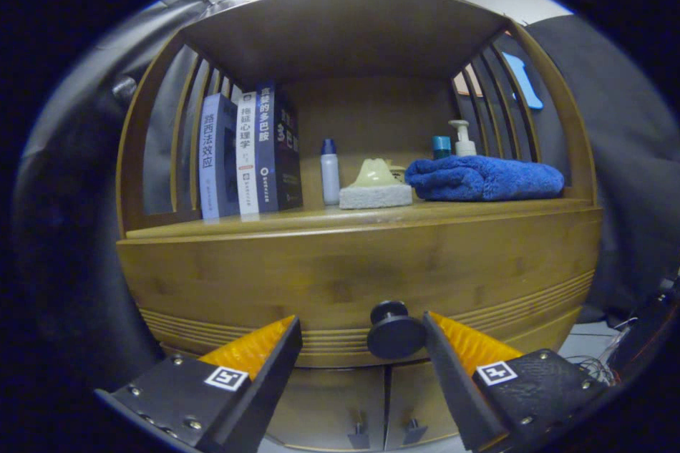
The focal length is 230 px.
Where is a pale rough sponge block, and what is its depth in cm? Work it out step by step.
Position in the image: (374, 197)
Endpoints: (339, 198), (412, 195)
Size in the image = √((412 − 339)² + (198 − 195)²) = 73 px
Actual size ≈ 7.0 cm
Depth = focal length × actual size / size in the image = 230 × 7.0 / 73 = 22.1 cm
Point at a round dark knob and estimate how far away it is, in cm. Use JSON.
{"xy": [396, 338], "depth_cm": 12.6}
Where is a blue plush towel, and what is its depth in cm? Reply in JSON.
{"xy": [453, 179], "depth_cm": 22.9}
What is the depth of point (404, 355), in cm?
12.8
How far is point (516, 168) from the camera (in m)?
0.199
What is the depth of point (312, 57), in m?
0.358
